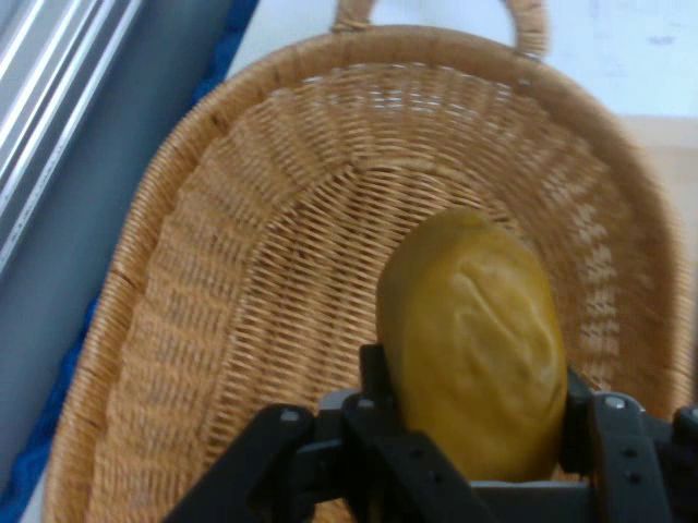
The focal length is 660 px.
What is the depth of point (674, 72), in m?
0.431
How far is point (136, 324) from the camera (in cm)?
34.0
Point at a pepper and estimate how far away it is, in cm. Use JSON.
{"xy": [480, 343], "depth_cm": 14.1}
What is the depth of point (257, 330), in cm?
38.5
